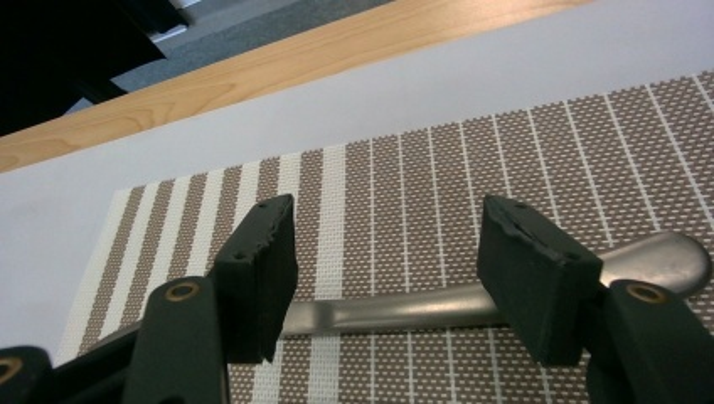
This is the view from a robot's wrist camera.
Is it more than 4.4 centimeters from the camera to the surface at (634, 270)? Answer yes or no.

Yes.

If you measured from the camera, how much farther would the surface at (305, 357) be than the surface at (522, 364)? Report lengths in cm. Tell me briefly.

The surface at (305, 357) is 2.4 centimeters farther back.

Identify the one closer to the camera: the surface at (399, 68) or the placemat at (470, 184). Tell me briefly.

I'd say the placemat at (470, 184).

What's the distance to the surface at (233, 19) from the camera position? Report lengths in cm. Tell me briefly.

I'd say 156.6 centimeters.

So how far is the placemat at (470, 184) from the surface at (426, 305)? Report lengths in cm. Tell me briefly.

It comes to 4.8 centimeters.

i need the depth for the surface at (426, 305)
Report lengths in cm. Tell me briefly.

11.9 centimeters or so.

Checking: how far is the surface at (233, 19) from the surface at (399, 68)? Report lengths in cm. Tell me briefly.

Somewhere around 166.1 centimeters.

